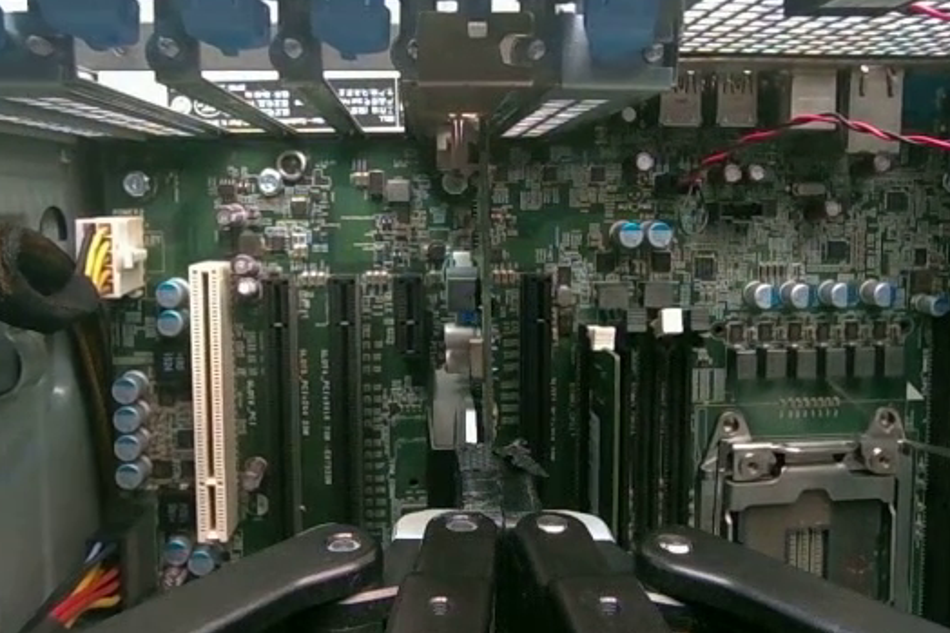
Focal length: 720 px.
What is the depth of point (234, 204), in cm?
22.6
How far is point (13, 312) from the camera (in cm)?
16.4
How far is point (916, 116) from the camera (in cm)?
23.5
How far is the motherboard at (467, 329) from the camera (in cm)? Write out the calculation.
Actual span ~ 27.3 cm
Endpoints: (113, 318), (932, 344)
Span in pixels = sqrt((932 - 113)**2 + (344 - 318)**2) = 819 px
Depth = focal length * actual span / span in pixels = 720 * 27.3 / 819 = 24.0 cm
